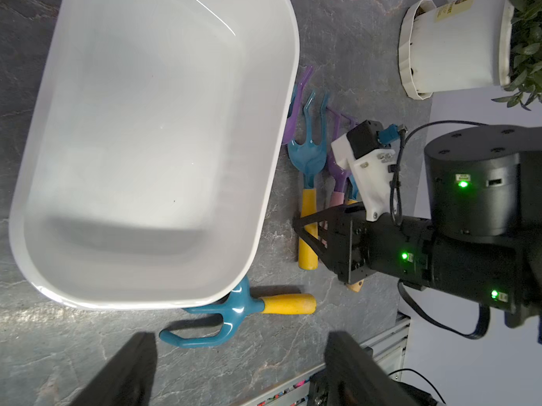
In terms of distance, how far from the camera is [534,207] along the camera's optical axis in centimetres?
17.6

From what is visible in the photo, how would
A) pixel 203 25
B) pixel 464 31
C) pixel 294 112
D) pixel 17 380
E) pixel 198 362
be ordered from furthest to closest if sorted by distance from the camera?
1. pixel 464 31
2. pixel 294 112
3. pixel 198 362
4. pixel 203 25
5. pixel 17 380

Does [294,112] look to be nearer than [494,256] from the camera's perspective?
No

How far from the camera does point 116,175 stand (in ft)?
0.625

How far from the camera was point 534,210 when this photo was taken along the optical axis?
17.7 centimetres

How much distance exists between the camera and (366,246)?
26.1 cm

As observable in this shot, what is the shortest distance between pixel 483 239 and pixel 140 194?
247 millimetres

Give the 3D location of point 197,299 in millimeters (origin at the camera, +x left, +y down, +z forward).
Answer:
(54, 65, 186)

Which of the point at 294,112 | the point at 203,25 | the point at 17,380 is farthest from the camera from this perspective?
the point at 294,112

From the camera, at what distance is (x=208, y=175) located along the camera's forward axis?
0.249 meters

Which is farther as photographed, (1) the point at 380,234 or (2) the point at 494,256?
(1) the point at 380,234

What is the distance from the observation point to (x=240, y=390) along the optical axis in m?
0.325

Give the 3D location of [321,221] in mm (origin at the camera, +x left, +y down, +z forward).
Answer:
(-53, 19, 301)

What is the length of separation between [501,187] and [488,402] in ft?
2.271

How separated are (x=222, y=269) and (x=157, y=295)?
6.0 centimetres

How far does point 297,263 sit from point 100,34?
0.317 meters

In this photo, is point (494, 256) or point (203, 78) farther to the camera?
point (203, 78)

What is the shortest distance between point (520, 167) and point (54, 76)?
25.4 centimetres

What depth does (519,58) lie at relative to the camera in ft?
1.374

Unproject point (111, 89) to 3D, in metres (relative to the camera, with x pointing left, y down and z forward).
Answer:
(0.119, -0.080, 0.180)

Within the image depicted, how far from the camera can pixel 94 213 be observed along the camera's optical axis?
182 millimetres

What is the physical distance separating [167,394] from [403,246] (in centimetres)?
25.7

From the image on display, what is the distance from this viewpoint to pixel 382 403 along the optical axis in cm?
6.6
